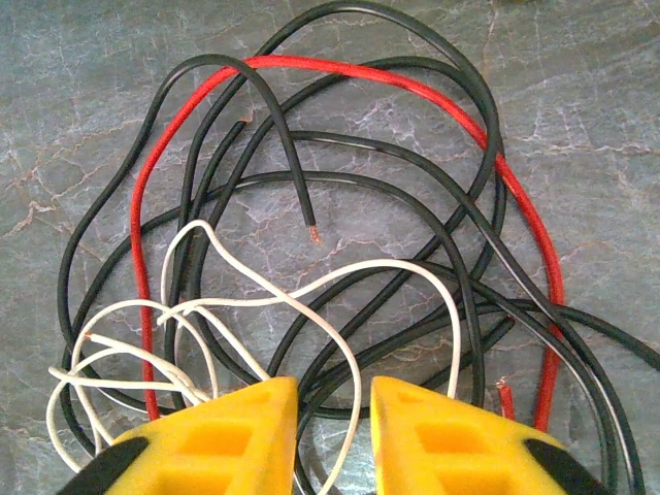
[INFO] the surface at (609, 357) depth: 109 millimeters
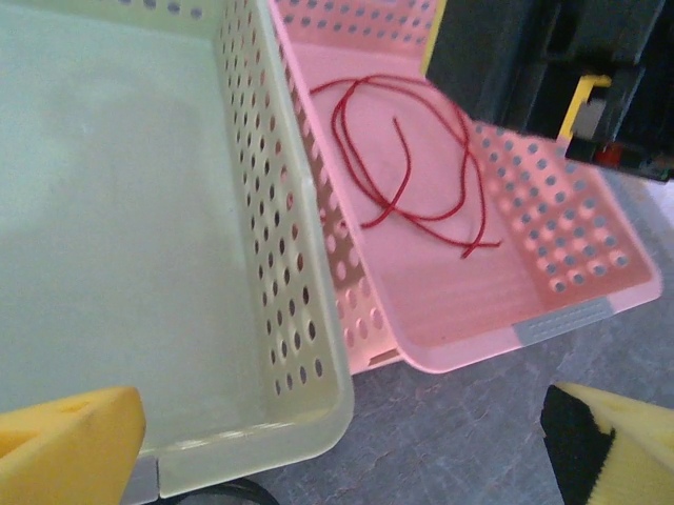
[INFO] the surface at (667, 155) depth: 120 millimeters
